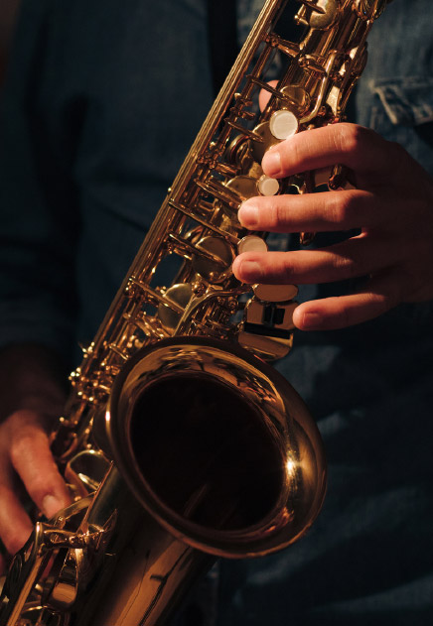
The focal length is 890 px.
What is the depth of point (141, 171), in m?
0.586
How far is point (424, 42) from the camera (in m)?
0.485
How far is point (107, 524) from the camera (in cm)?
42.9
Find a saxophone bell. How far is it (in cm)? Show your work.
Position in the image: (216, 446)
Edge pixels: (132, 359), (301, 534)
Size in the image = √((301 − 132)² + (534 − 359)²) = 243 px
Real size ≈ 12.2 cm
Depth = focal length × real size / size in the image = 890 × 12.2 / 243 = 44.7 cm
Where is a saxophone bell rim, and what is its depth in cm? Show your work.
Position in the image: (260, 404)
Edge pixels: (143, 348), (306, 529)
Size in the image = √((306 − 143)² + (529 − 348)²) = 244 px
Real size ≈ 11.9 cm
Depth = focal length × real size / size in the image = 890 × 11.9 / 244 = 43.4 cm
